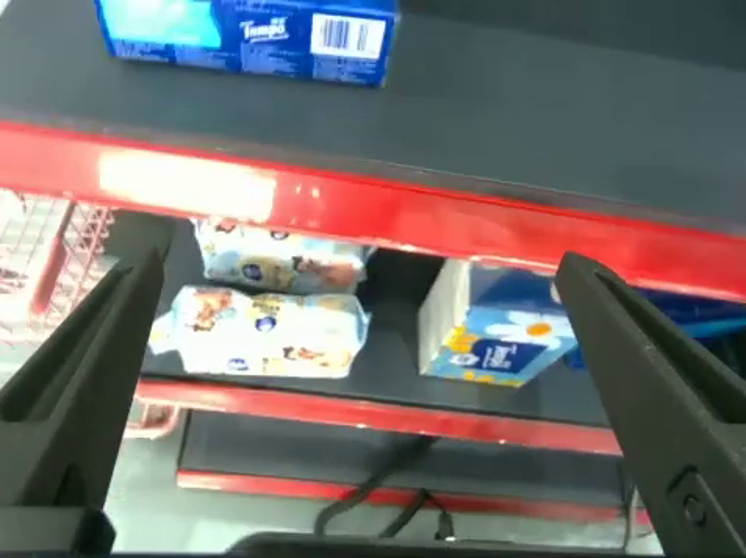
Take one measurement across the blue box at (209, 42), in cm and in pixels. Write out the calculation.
Real size ≈ 15.8 cm
Opposite edges: (108, 42), (391, 42)
Size in the image = 391 - 108 = 283 px
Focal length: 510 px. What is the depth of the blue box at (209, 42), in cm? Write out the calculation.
Depth = focal length × real size / size in the image = 510 × 15.8 / 283 = 28.5 cm
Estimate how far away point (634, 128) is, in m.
0.311
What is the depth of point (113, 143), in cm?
27.5
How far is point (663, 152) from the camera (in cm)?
30.4
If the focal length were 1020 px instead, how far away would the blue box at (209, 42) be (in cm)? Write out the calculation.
Depth = focal length × real size / size in the image = 1020 × 15.8 / 283 = 56.9 cm
